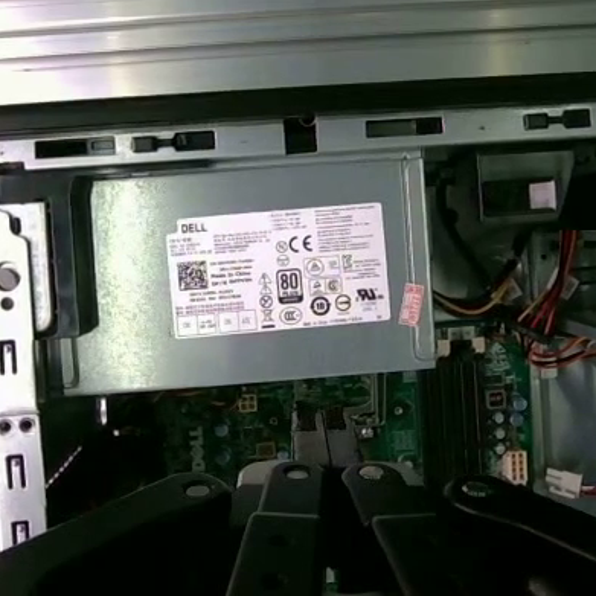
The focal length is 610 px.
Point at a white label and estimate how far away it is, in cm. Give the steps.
Location: (279, 269)
Opposite edges: (171, 279), (385, 261)
Span in pixels = √((385 − 171)² + (279 − 261)²) = 215 px
Physical span ≈ 7.7 cm
Depth = focal length × physical span / span in pixels = 610 × 7.7 / 215 = 21.8 cm
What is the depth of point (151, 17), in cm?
36.8
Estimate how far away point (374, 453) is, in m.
0.360
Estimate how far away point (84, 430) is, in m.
0.270
